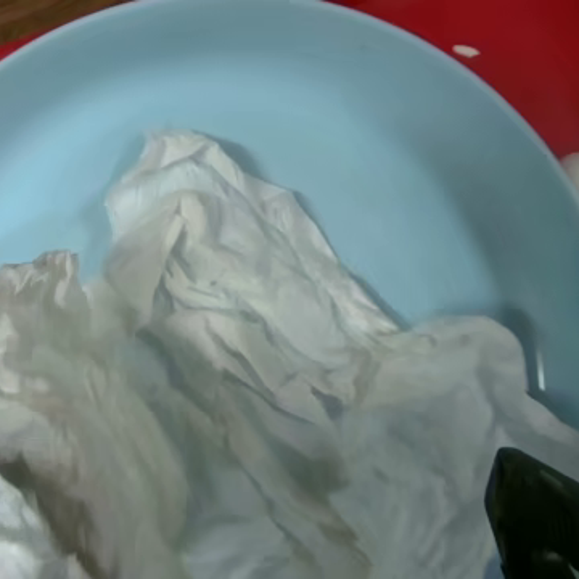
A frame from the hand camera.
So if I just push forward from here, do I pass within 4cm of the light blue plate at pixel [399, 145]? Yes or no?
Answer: No.
